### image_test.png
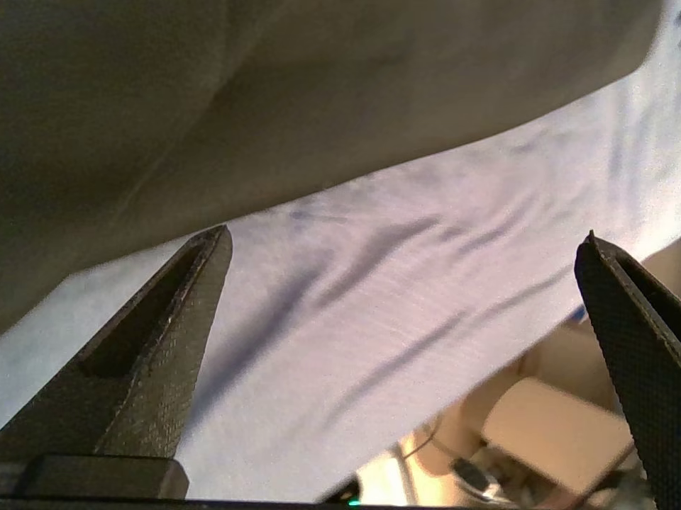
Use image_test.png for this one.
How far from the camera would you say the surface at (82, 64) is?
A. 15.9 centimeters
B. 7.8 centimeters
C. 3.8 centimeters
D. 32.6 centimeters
A
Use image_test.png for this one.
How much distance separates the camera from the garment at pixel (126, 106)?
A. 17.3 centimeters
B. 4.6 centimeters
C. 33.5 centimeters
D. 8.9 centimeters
A
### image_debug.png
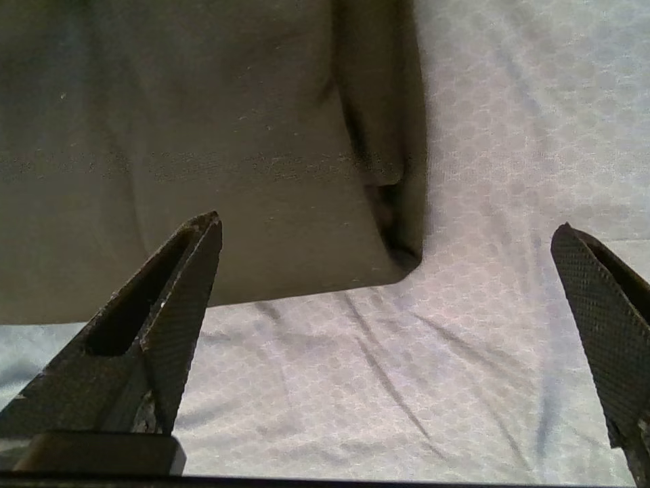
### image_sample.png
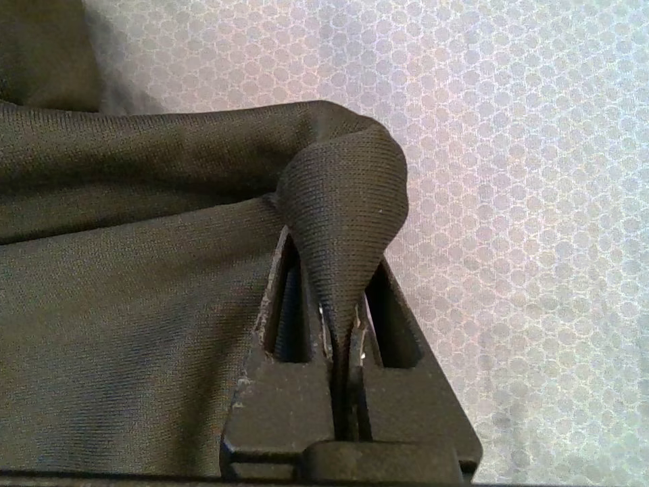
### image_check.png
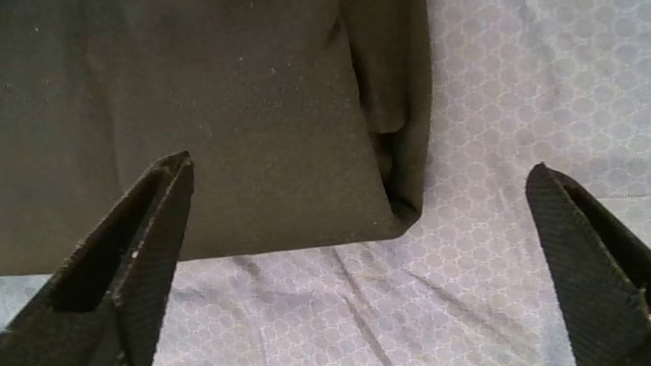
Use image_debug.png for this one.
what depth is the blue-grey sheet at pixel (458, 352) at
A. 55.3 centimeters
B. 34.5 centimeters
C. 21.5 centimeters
C
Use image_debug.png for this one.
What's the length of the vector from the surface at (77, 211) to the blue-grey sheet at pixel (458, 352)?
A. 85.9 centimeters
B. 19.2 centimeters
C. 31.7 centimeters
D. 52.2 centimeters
B
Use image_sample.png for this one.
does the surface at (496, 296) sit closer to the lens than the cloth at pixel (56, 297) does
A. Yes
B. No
B
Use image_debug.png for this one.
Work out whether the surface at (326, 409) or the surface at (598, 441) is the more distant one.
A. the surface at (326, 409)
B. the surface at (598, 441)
A
